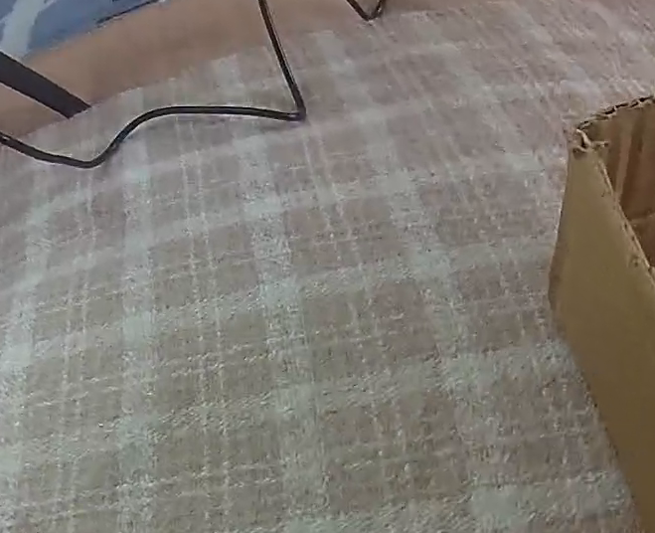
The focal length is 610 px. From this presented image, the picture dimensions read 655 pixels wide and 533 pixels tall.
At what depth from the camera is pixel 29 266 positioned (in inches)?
9.15

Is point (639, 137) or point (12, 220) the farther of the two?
point (12, 220)

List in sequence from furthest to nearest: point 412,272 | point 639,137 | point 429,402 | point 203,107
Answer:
point 203,107 > point 412,272 > point 429,402 > point 639,137

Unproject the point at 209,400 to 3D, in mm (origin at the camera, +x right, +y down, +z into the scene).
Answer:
(-35, 39, 175)

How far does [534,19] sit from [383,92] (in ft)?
0.337

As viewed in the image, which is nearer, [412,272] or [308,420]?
[308,420]

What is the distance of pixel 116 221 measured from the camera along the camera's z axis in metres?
0.236

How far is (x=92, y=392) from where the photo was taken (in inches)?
7.27

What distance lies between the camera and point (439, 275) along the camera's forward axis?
19.1 cm

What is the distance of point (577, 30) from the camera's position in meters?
0.274

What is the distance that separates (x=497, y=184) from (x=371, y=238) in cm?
5.2

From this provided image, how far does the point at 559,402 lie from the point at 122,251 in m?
0.161

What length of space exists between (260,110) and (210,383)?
0.437 ft

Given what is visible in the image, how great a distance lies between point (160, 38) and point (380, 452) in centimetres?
27.7

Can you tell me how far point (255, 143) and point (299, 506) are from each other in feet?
0.500

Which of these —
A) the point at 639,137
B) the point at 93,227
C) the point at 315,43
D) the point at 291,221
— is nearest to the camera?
the point at 639,137

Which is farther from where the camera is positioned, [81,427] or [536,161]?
[536,161]

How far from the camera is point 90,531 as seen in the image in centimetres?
15.2

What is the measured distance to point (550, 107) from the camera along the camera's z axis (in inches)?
9.34

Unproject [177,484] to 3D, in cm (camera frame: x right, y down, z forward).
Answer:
(-4.1, 6.0, 15.9)

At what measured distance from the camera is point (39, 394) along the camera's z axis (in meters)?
0.188

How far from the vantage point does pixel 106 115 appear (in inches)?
11.49

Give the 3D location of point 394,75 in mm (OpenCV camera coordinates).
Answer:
(33, -86, 265)
